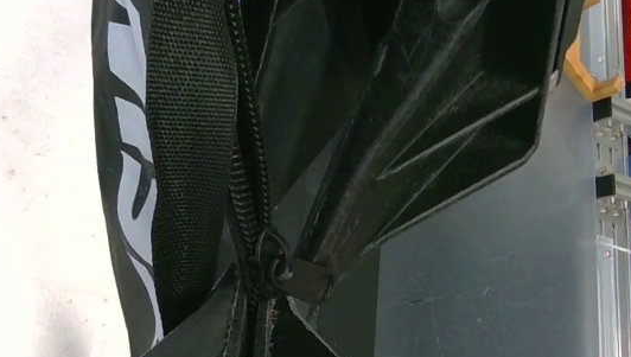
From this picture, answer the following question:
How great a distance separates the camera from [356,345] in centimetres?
50.3

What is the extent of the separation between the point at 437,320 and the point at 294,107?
18.69 inches

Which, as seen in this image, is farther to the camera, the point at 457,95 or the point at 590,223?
the point at 590,223

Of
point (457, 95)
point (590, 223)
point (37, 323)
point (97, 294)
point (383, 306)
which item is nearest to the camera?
point (457, 95)

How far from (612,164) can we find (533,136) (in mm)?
732

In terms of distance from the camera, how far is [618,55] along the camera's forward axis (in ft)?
2.77

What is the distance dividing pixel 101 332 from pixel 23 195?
0.12m

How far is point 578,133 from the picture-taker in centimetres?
77.0

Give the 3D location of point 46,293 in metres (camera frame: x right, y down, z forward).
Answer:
(-0.206, 0.088, 0.372)

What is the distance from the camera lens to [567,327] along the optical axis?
67.5 centimetres

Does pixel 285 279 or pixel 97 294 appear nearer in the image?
pixel 285 279

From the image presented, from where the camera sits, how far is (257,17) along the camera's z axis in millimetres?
135

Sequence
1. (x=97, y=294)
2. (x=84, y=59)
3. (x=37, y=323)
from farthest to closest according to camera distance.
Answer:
(x=84, y=59) > (x=97, y=294) > (x=37, y=323)

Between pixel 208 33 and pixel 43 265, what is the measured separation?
0.34 metres

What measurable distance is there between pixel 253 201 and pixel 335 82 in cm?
5.4

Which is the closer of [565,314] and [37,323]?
[37,323]

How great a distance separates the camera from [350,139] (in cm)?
12.4

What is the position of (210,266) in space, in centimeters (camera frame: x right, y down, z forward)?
(-2.4, 2.0, 11.4)

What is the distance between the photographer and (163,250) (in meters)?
0.11

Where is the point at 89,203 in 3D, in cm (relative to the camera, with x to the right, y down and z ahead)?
(-18.4, 2.0, 40.3)

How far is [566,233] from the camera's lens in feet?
2.33

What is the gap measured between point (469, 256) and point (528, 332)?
0.426 feet

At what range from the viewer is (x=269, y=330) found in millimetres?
94
